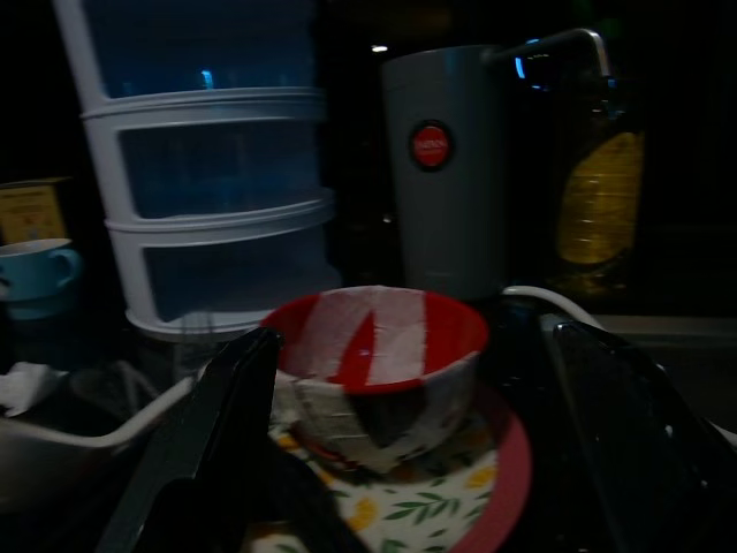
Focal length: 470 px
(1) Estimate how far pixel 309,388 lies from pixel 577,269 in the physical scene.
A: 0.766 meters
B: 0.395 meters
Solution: B
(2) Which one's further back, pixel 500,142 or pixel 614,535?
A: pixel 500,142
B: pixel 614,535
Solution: A
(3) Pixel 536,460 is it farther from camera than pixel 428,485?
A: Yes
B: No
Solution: A
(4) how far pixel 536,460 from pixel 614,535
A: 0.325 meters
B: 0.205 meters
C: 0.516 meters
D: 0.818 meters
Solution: B
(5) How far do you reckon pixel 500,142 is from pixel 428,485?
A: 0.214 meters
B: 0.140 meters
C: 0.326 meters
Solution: C
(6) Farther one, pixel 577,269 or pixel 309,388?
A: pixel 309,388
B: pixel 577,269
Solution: B
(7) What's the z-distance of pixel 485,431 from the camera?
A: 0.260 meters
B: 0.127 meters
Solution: A
